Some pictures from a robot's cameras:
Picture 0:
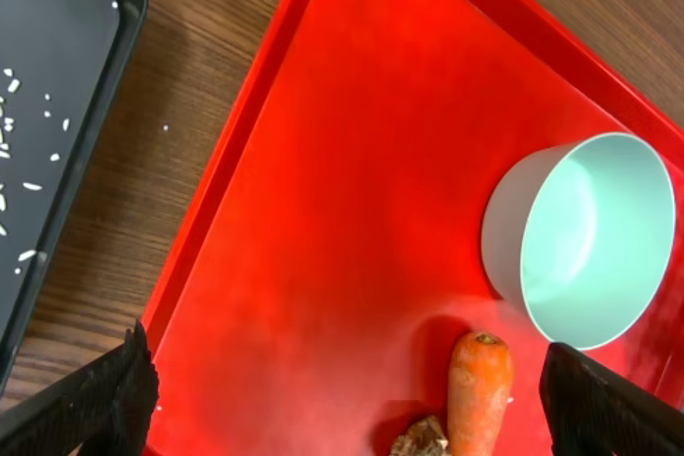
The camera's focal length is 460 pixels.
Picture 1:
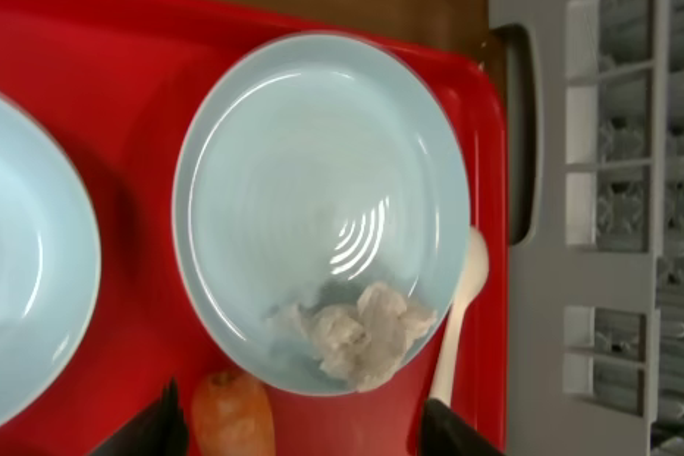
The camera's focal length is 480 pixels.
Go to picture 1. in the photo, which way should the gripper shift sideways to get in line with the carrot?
Left
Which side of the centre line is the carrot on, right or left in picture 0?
Right
